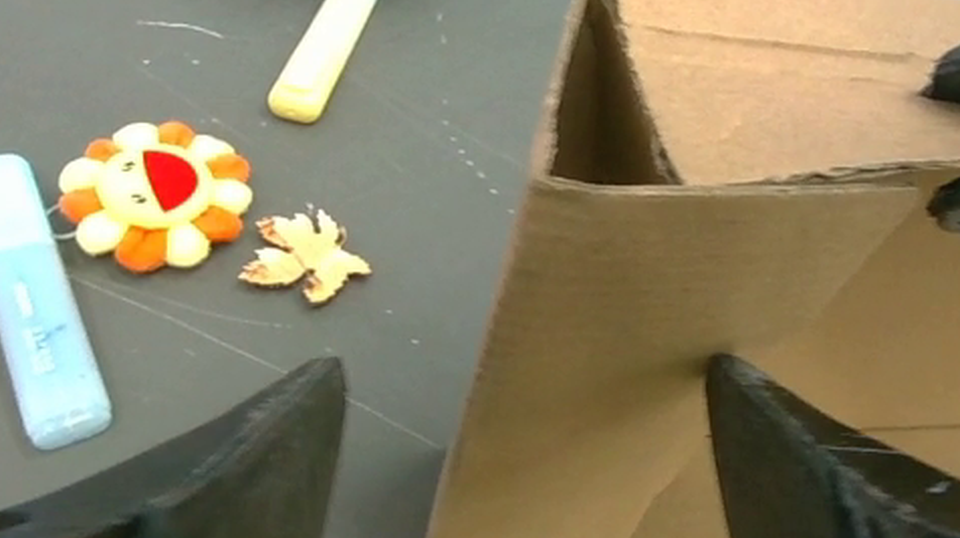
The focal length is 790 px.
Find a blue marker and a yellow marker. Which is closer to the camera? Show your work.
Blue marker: at (59, 393), depth ≈ 23.8 cm
Yellow marker: at (307, 81), depth ≈ 35.3 cm
Depths: 23.8 < 35.3
Closer to the camera: blue marker
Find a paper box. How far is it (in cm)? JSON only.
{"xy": [741, 154], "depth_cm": 11.5}
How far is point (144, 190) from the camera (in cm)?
28.6
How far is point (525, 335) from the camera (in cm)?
11.8
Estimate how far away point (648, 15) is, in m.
0.135
